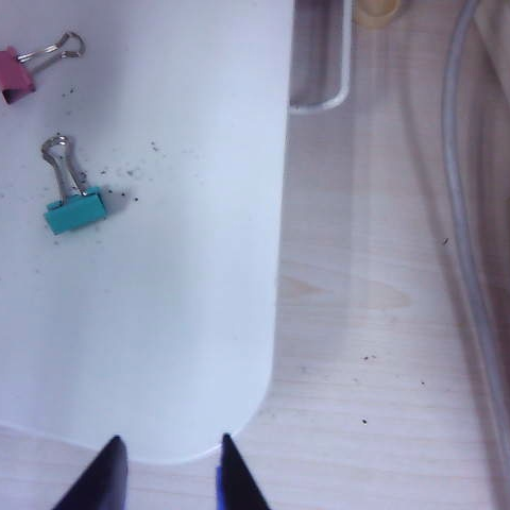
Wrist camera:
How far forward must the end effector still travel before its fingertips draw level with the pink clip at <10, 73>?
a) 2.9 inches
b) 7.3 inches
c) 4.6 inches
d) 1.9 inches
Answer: b
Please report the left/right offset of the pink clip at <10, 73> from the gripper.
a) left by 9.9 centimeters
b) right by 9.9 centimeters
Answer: a
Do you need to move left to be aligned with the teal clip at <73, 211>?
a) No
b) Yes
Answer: b
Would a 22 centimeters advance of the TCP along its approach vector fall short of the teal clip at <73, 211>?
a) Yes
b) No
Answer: b
